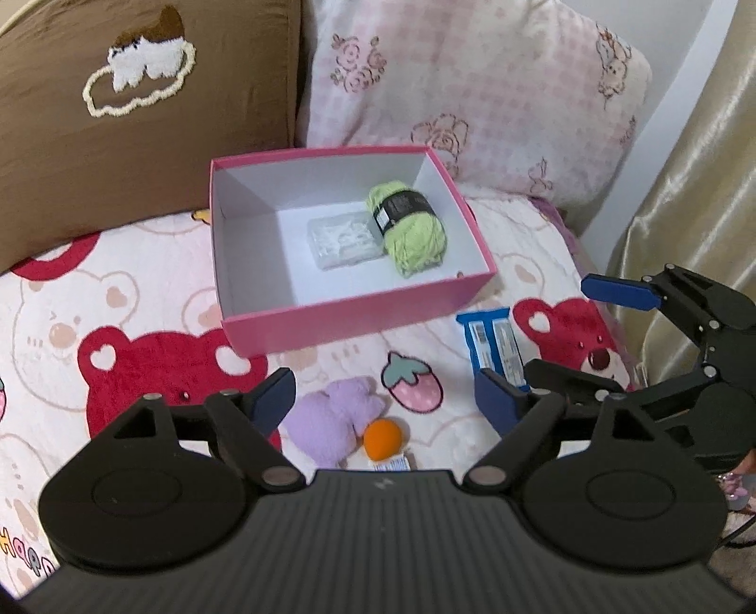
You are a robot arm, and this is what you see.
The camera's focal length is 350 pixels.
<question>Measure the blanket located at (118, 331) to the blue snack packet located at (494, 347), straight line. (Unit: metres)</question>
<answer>roughly 0.476 metres</answer>
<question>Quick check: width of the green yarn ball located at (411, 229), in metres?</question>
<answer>roughly 0.074 metres</answer>
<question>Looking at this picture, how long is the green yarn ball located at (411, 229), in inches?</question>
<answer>roughly 4.8 inches</answer>
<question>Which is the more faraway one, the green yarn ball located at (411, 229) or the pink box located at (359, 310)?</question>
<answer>the green yarn ball</answer>
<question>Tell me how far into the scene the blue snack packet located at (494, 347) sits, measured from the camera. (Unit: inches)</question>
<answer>roughly 17.1 inches</answer>
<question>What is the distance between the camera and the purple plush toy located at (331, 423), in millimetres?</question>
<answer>roughly 331 millimetres</answer>
